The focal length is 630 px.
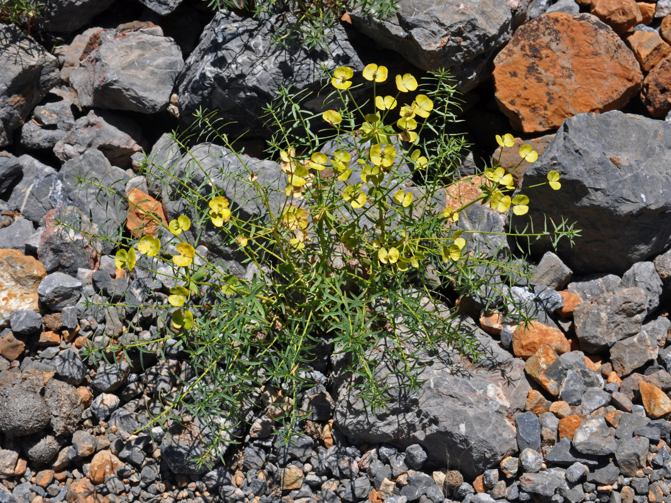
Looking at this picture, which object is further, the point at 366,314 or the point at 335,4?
the point at 335,4

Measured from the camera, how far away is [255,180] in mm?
2486

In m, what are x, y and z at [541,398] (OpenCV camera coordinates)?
(0.85, 0.61, 2.62)

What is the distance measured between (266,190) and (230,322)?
76 centimetres

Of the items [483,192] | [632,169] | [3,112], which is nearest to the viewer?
[483,192]

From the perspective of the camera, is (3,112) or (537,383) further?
(3,112)

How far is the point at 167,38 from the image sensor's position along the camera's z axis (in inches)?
135

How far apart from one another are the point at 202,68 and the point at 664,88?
232 centimetres

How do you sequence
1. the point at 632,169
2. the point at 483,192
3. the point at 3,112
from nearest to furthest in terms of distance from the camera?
the point at 483,192 < the point at 632,169 < the point at 3,112

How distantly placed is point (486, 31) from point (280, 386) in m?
1.92

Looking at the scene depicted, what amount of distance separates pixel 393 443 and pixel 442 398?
0.29 m

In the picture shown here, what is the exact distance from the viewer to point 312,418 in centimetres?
268

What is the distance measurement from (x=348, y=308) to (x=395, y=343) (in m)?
0.33

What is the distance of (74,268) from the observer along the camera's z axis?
2.93 m

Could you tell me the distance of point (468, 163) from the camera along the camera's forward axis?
3.34 m

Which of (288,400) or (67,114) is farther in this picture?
(67,114)

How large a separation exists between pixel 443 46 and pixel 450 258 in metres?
1.20

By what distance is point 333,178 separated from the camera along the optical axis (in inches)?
95.6

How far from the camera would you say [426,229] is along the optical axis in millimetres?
2500

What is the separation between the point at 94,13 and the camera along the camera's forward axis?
3.62m

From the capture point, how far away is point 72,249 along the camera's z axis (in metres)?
2.92

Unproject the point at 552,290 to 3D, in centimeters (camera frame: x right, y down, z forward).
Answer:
(99, 18, 288)

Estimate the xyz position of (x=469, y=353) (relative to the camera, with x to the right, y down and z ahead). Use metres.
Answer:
(0.57, 0.43, 2.69)
